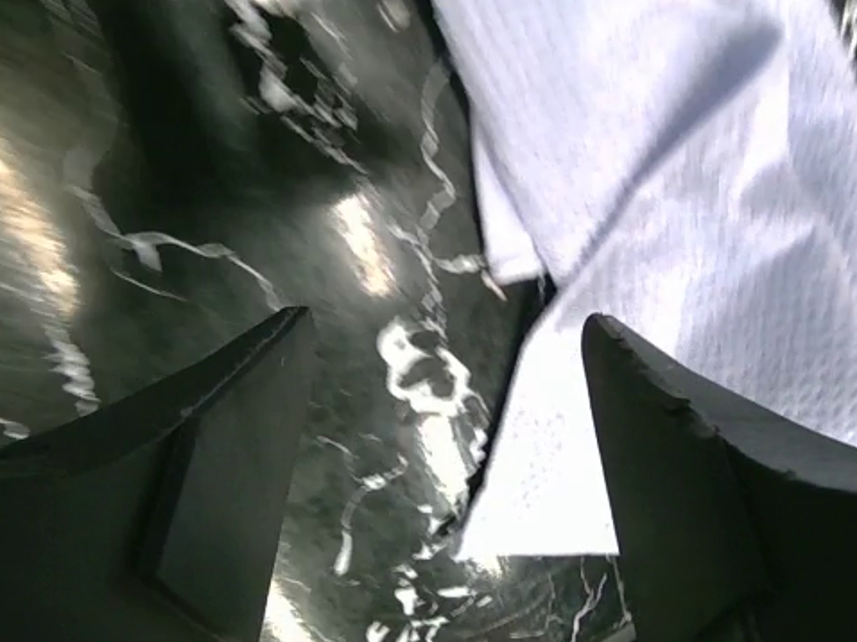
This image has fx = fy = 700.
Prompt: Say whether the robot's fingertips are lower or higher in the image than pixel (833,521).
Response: Higher.

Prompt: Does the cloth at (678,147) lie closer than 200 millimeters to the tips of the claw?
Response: Yes.

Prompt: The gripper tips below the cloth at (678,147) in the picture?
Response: Yes.

